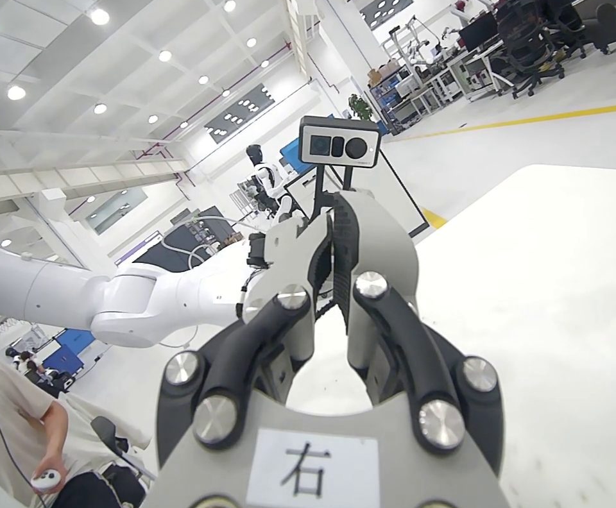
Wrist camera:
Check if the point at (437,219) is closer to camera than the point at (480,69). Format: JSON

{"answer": true}

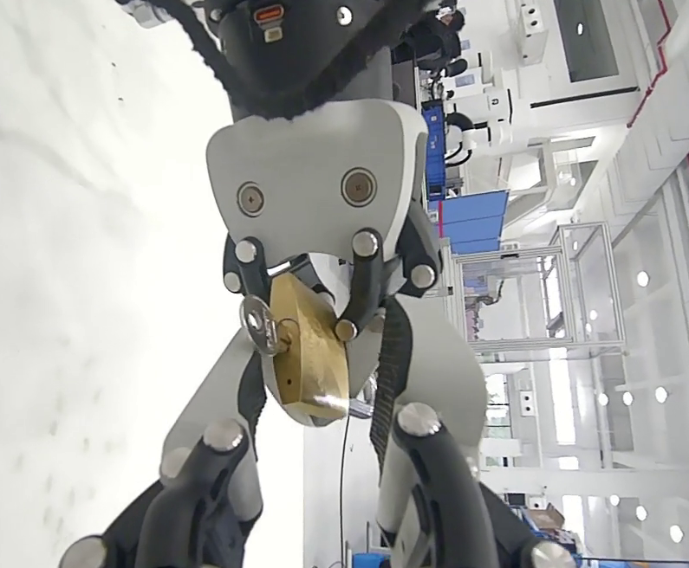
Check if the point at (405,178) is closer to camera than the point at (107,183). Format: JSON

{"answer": true}

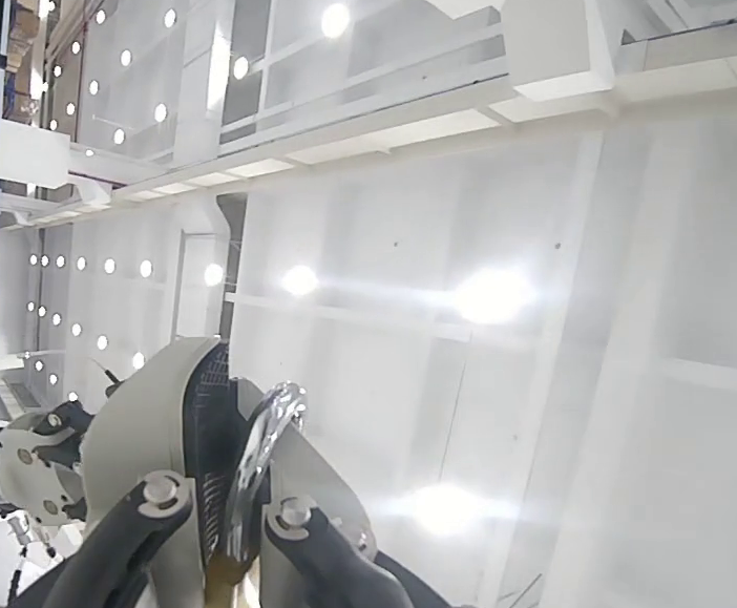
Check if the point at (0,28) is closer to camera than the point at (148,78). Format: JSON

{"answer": true}

